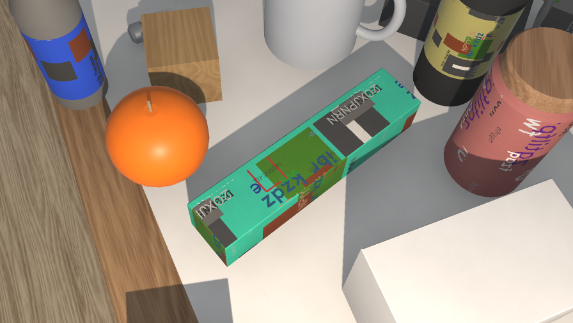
0.8 m: is the block at 183,52 farther than that from the camera? Answer in JSON.
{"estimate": false}

Need depth of the point at 199,265 from the camera. (Unit: m) Answer in JSON.
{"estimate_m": 0.428}

So how far away from us is the box at 302,166 in this picture? (Unit: m) Answer in JSON.
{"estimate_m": 0.431}

Please tell me the depth of the point at 456,39 as seen from the camera. (Unit: m) Answer in JSON.
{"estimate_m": 0.443}

How far does the jar at 514,114 lie from the point of view of this shot? (Unit: m) Answer in JSON.
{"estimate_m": 0.372}

Which is more close to camera, the point at 485,275 or the point at 460,104? Answer in JSON.
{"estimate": "point at 485,275"}

Distance from camera: which is greater, the point at 423,320 or the point at 211,53? Answer in JSON.
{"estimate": "point at 211,53"}

distance camera the point at 327,16
(Unit: m) Answer in JSON.
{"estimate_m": 0.464}

